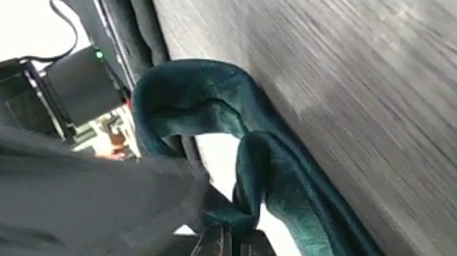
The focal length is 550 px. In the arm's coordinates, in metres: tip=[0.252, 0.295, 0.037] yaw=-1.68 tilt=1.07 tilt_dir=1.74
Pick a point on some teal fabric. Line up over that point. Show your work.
Teal fabric: at (291, 187)
Going straight down, the gripper lands at: (302, 205)
Error right in the picture: about -0.006 m
Error up in the picture: about -0.001 m
Picture right, in the arm's axes = (cos(yaw), sin(yaw)) = (cos(-1.68), sin(-1.68)) = (-0.109, -0.994)
Picture up, in the arm's axes = (-sin(yaw), cos(yaw)) = (0.994, -0.109)
Move = error right * picture right + error up * picture up = -0.006 * (-0.109, -0.994) + (-0.001) * (0.994, -0.109) = (0.000, 0.006) m
New position = tip + move = (0.252, 0.295) + (0.000, 0.006) = (0.252, 0.301) m
Distance to move = sqrt(0.000^2 + 0.006^2) = 0.006 m
Lined up already (within 0.02 m)? 0.006 < 0.02, so yes
